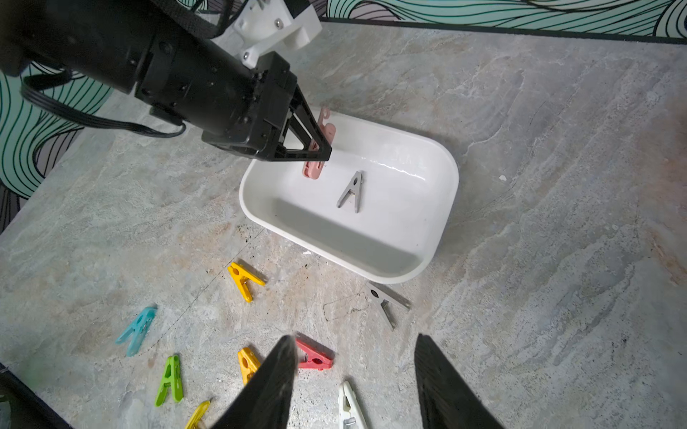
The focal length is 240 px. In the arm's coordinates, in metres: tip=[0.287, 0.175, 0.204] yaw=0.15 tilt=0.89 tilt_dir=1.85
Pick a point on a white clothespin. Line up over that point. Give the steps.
White clothespin: at (349, 414)
Going straight down, the gripper lands at: (377, 333)
Gap right in the picture ≈ -0.033 m
Gap up in the picture ≈ -0.073 m
Picture right, in the arm's axes = (cos(yaw), sin(yaw)) = (cos(0.15), sin(0.15)) = (0.989, 0.149)
Picture up, in the arm's axes = (-sin(yaw), cos(yaw)) = (-0.149, 0.989)
Move = gap right × picture right + gap up × picture up = -0.033 × (0.989, 0.149) + (-0.073) × (-0.149, 0.989) = (-0.022, -0.077) m
New position = tip + move = (0.287, 0.175) + (-0.022, -0.077) = (0.265, 0.098) m
Length of the move = √((-0.022)² + (-0.077)²) = 0.080 m
Lined up to begin with (within 0.02 m)? 0.080 ≥ 0.02, so no
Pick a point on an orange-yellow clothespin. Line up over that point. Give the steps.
Orange-yellow clothespin: at (239, 274)
Going straight down, the gripper lands at: (377, 333)
Gap right in the picture ≈ -0.177 m
Gap up in the picture ≈ 0.063 m
Picture right, in the arm's axes = (cos(yaw), sin(yaw)) = (cos(0.15), sin(0.15)) = (0.989, 0.149)
Picture up, in the arm's axes = (-sin(yaw), cos(yaw)) = (-0.149, 0.989)
Move = gap right × picture right + gap up × picture up = -0.177 × (0.989, 0.149) + 0.063 × (-0.149, 0.989) = (-0.184, 0.036) m
New position = tip + move = (0.287, 0.175) + (-0.184, 0.036) = (0.103, 0.211) m
Length of the move = √((-0.184)² + 0.036²) = 0.187 m
Lined up to begin with (within 0.02 m)? 0.187 ≥ 0.02, so no
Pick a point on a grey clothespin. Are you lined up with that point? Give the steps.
Grey clothespin: at (380, 294)
Going straight down, the gripper lands at: (377, 333)
Gap right in the picture ≈ 0.005 m
Gap up in the picture ≈ 0.040 m
Picture right, in the arm's axes = (cos(yaw), sin(yaw)) = (cos(0.15), sin(0.15)) = (0.989, 0.149)
Picture up, in the arm's axes = (-sin(yaw), cos(yaw)) = (-0.149, 0.989)
Move = gap right × picture right + gap up × picture up = 0.005 × (0.989, 0.149) + 0.040 × (-0.149, 0.989) = (-0.001, 0.040) m
New position = tip + move = (0.287, 0.175) + (-0.001, 0.040) = (0.286, 0.215) m
Length of the move = √((-0.001)² + 0.040²) = 0.040 m
Lined up (within 0.02 m)? 0.040 ≥ 0.02, so no
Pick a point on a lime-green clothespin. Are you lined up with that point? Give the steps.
Lime-green clothespin: at (173, 367)
Going straight down, the gripper lands at: (377, 333)
Gap right in the picture ≈ -0.247 m
Gap up in the picture ≈ -0.037 m
Picture right, in the arm's axes = (cos(yaw), sin(yaw)) = (cos(0.15), sin(0.15)) = (0.989, 0.149)
Picture up, in the arm's axes = (-sin(yaw), cos(yaw)) = (-0.149, 0.989)
Move = gap right × picture right + gap up × picture up = -0.247 × (0.989, 0.149) + (-0.037) × (-0.149, 0.989) = (-0.239, -0.073) m
New position = tip + move = (0.287, 0.175) + (-0.239, -0.073) = (0.048, 0.102) m
Length of the move = √((-0.239)² + (-0.073)²) = 0.250 m
Lined up (within 0.02 m)? 0.250 ≥ 0.02, so no
